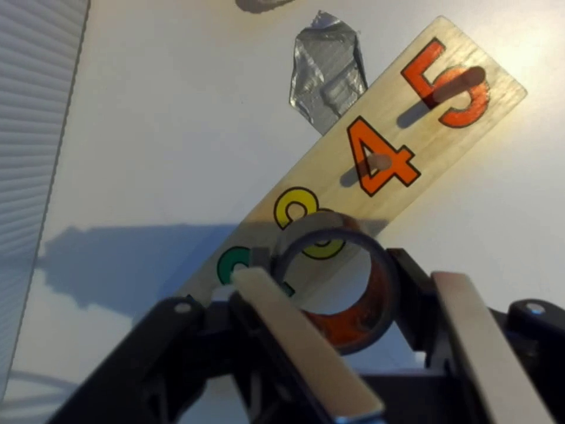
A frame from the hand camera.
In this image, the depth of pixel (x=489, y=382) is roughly 84 mm.
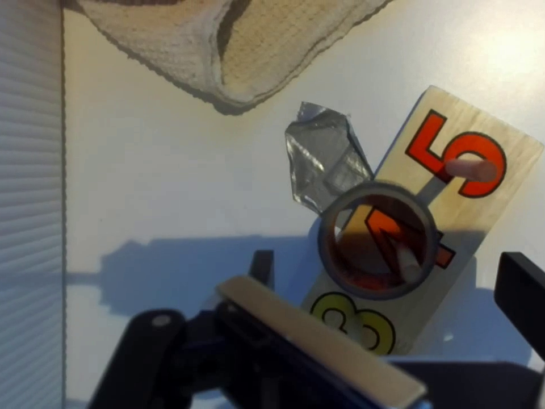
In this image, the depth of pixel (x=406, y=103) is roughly 186 mm.
